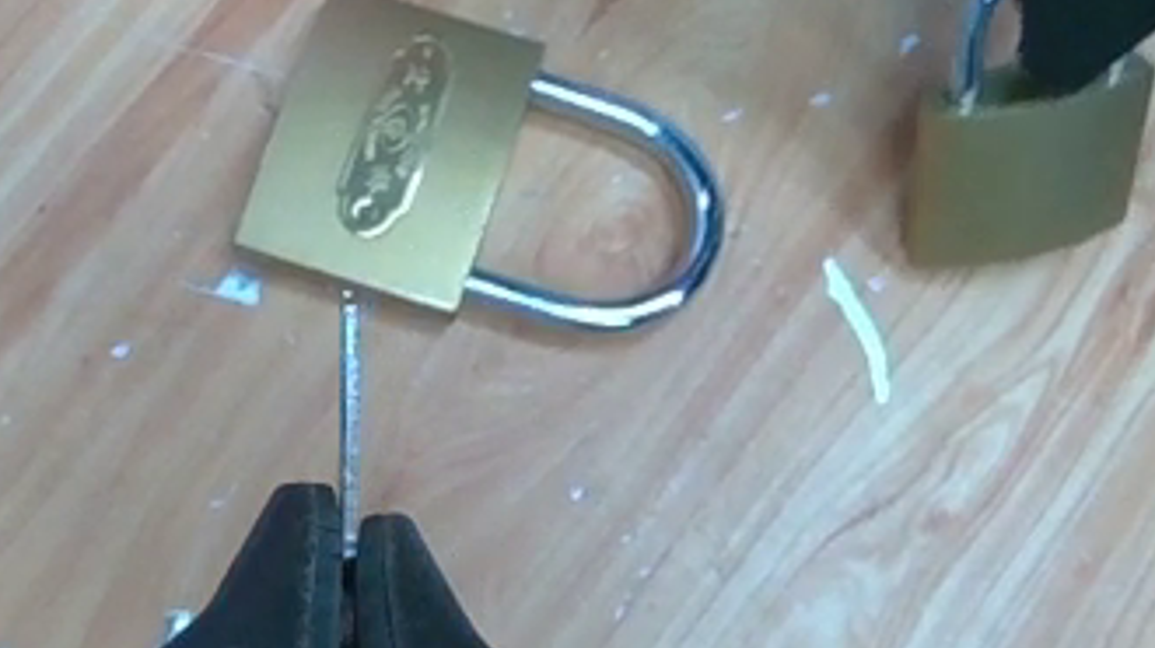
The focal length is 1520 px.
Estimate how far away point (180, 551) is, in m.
0.316
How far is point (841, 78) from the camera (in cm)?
34.7
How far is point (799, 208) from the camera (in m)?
0.338
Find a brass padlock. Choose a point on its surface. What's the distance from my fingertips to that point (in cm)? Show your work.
Where the fingertips would meet: at (358, 537), depth ~ 14.9 cm
Brass padlock: at (1023, 166), depth ~ 31.3 cm
Ahead = object depth - fingertip depth = 31.3 - 14.9 = 16.4 cm
Right of the fingertips ~ 13.8 cm
Down from the fingertips ~ -5.6 cm
Distance = sqrt(ahead**2 + right**2 + down**2) = sqrt(16.4**2 + 13.8**2 + (-5.6)**2) = 22.2 cm
